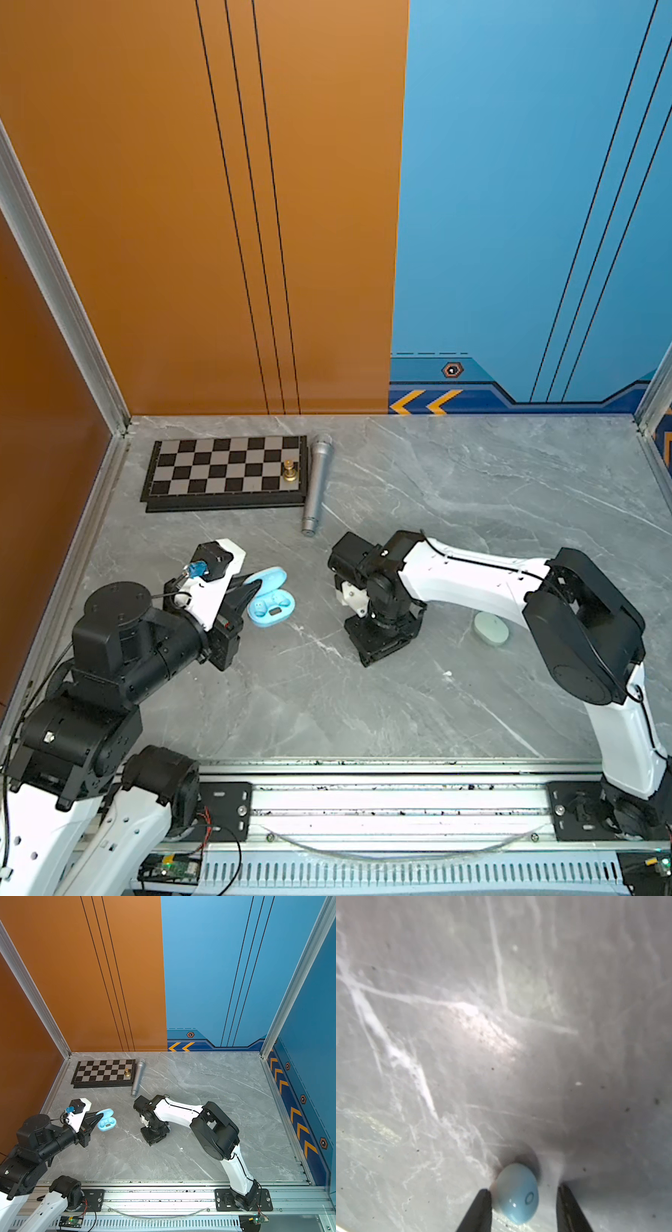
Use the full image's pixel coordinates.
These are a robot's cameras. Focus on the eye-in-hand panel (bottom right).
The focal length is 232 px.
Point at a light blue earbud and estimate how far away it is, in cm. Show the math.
Position in the image: (517, 1198)
Edge pixels: (496, 1177), (537, 1207)
Size in the image = √((537 − 496)² + (1207 − 1177)²) = 51 px
Physical size ≈ 1.9 cm
Distance from the camera = focal length × physical size ÷ size in the image = 232 × 1.9 ÷ 51 = 8.6 cm
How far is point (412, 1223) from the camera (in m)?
0.139
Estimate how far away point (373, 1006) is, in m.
0.076
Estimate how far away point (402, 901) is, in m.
0.059
